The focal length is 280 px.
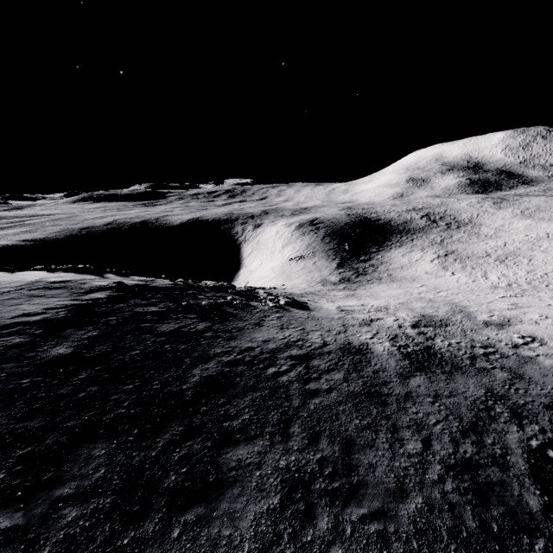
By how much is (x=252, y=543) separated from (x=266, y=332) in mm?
10738

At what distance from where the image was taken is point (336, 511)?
24.0ft

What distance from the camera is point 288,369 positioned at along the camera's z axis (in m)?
13.1

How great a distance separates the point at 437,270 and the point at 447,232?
2560 cm

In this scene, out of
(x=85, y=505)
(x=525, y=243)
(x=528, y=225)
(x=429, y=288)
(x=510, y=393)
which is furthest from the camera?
(x=528, y=225)

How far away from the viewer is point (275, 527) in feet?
22.2

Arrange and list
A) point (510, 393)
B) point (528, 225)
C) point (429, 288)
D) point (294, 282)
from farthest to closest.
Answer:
point (528, 225)
point (294, 282)
point (429, 288)
point (510, 393)

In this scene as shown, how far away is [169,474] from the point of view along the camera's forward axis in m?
7.61

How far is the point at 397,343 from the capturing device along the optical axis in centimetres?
1758

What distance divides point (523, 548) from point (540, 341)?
16194mm

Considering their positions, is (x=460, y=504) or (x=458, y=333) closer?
(x=460, y=504)

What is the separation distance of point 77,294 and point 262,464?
15908 millimetres

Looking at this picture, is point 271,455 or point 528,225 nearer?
point 271,455

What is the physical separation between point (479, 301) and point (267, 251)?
2205 inches

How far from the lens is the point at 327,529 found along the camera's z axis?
6.90 metres

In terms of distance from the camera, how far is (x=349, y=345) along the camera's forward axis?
16.6m

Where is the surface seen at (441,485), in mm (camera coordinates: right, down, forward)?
(5063, 6385, 8461)

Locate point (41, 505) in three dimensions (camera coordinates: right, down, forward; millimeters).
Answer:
(-5558, 5395, 6527)

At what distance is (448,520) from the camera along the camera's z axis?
24.6 ft

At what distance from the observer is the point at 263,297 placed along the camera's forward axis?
2456 cm

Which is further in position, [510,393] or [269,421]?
[510,393]

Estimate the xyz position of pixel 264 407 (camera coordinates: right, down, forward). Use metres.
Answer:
(-0.44, 4.95, 10.46)

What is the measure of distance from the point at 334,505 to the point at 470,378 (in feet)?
35.0
